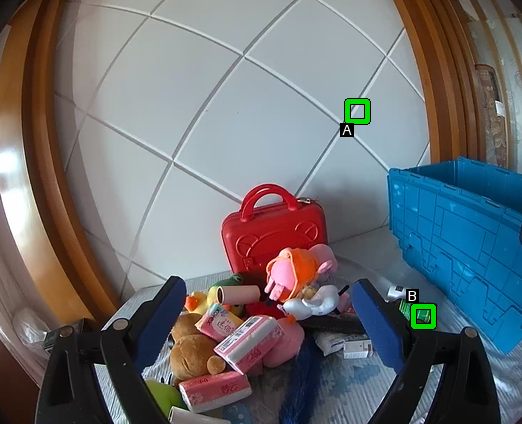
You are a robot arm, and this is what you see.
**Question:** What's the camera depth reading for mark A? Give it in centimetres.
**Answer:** 68.9cm

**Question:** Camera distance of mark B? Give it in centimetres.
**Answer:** 34.9cm

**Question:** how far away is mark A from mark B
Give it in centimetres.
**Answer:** 70.3cm

